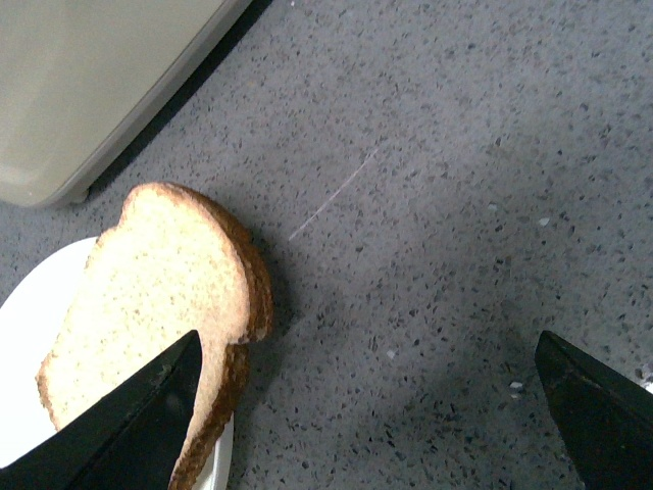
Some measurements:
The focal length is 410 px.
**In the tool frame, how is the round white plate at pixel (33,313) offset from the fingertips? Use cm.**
left: 17.3; down: 7.5; forward: 10.1

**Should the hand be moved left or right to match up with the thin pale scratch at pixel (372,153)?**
right

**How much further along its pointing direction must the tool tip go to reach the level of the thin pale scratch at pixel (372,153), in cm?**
9.3

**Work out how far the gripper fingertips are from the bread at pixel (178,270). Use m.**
0.085

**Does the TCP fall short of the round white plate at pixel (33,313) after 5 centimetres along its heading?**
yep

